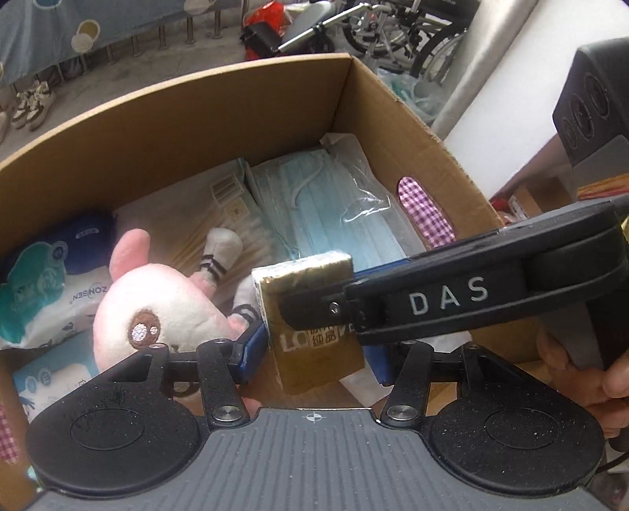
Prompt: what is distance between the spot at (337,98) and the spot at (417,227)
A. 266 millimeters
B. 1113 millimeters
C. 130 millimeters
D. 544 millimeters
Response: C

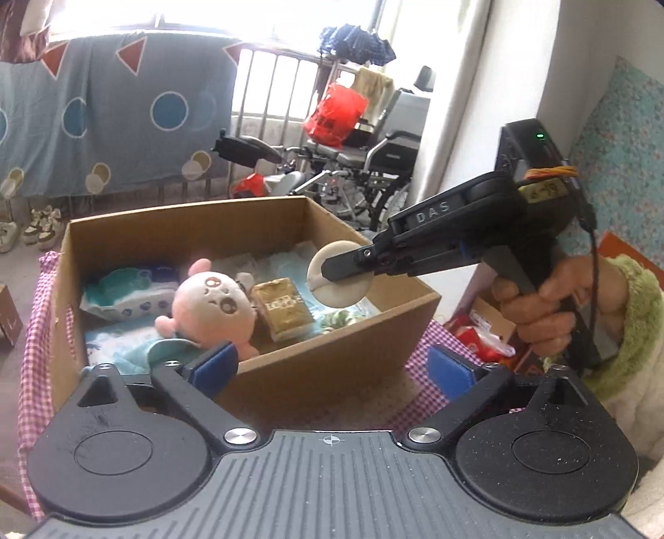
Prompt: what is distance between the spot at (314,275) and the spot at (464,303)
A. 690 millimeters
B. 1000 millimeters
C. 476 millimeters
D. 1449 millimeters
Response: B

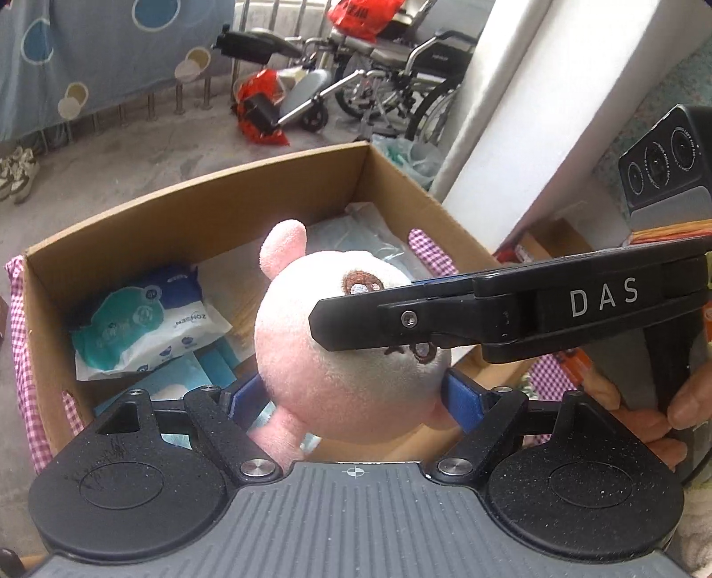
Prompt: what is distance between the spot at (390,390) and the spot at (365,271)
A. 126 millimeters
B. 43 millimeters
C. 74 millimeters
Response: B

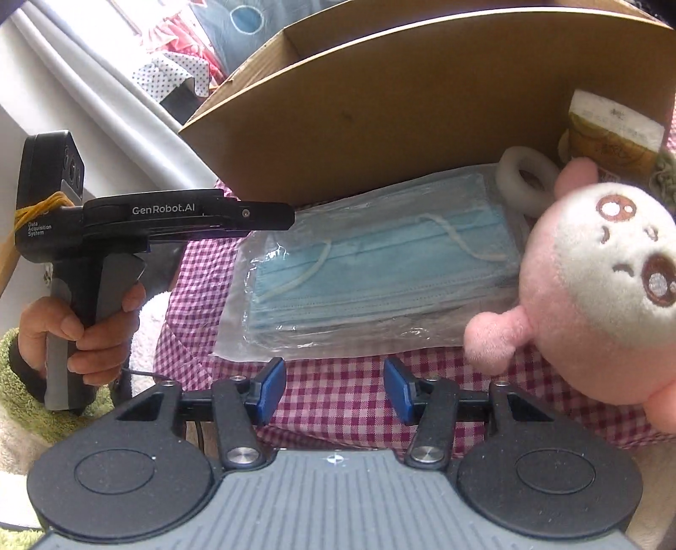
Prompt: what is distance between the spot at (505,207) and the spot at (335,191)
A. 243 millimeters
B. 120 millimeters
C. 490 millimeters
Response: B

